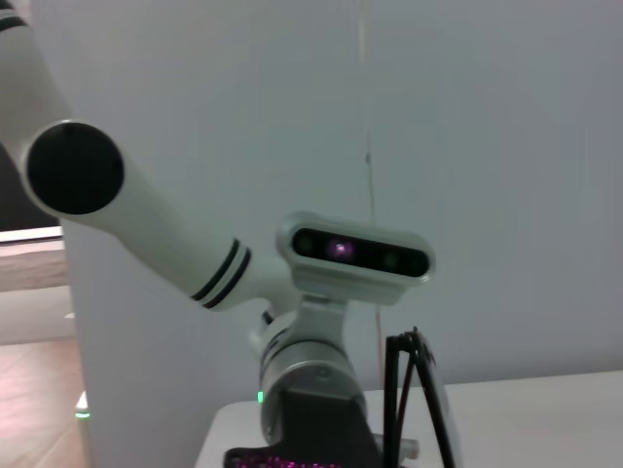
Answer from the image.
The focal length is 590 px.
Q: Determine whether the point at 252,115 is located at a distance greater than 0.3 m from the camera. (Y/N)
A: Y.
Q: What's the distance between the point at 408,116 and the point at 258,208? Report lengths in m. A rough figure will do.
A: 0.20 m.
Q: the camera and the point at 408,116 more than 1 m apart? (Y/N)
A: N.
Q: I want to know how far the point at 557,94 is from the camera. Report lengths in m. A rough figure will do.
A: 0.69 m.
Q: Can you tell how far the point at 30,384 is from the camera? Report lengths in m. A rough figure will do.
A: 3.06 m.
